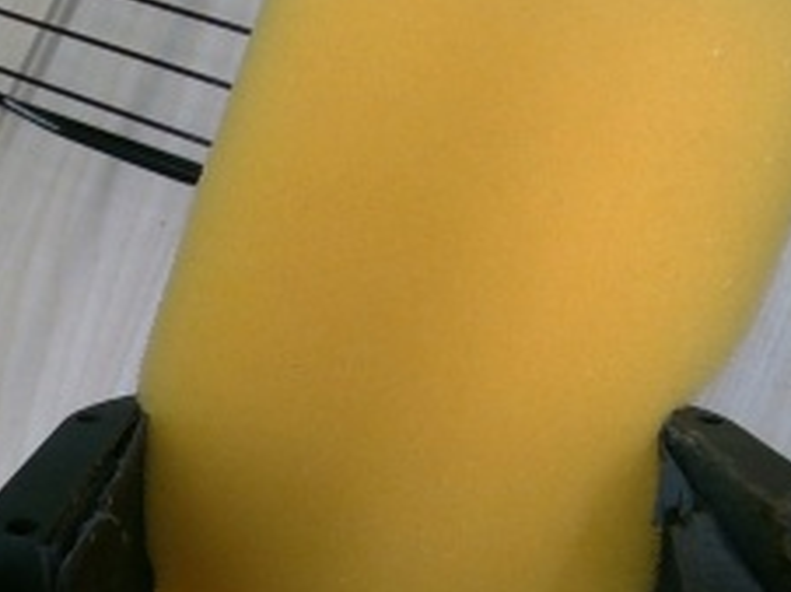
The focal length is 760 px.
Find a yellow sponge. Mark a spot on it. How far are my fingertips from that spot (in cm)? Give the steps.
Where the fingertips would meet: pixel (390, 460), depth: about 11.4 cm
Yellow sponge: pixel (512, 162), depth: about 9.1 cm
Ahead = object depth - fingertip depth = 9.1 - 11.4 = -2.3 cm
Right of the fingertips: about 1.3 cm
Down from the fingertips: about -3.7 cm
Total distance = sqrt(ahead^2 + right^2 + down^2) = sqrt((-2.3)^2 + 1.3^2 + (-3.7)^2) = 4.5 cm
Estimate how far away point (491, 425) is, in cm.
9.4
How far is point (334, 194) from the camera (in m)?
0.094
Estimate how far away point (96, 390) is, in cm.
25.3
